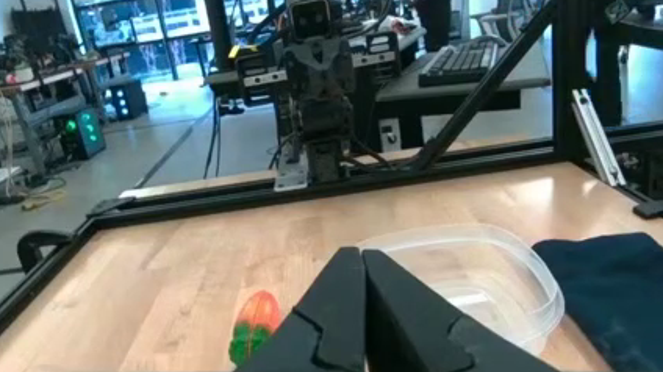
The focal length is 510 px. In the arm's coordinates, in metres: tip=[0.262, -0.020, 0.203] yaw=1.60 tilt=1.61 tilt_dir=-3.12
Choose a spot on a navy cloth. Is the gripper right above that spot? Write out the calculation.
Navy cloth: pixel (657, 324)
Where the gripper would land: below the picture
Offset right in the picture ~ 0.215 m
Offset up in the picture ~ 0.232 m
Picture right, in the arm's axes = (cos(yaw), sin(yaw)) = (cos(1.60), sin(1.60)) = (-0.029, 1.000)
Picture up, in the arm's axes = (-sin(yaw), cos(yaw)) = (-1.000, -0.029)
Move = offset right * picture right + offset up * picture up = 0.215 * (-0.029, 1.000) + 0.232 * (-1.000, -0.029) = (-0.238, 0.208) m
Target = tip + move = (0.262, -0.020) + (-0.238, 0.208) = (0.024, 0.188) m
Distance to move = sqrt((-0.238)**2 + 0.208**2) = 0.316 m
Lined up (within 0.02 m)? 0.316 >= 0.02, so no
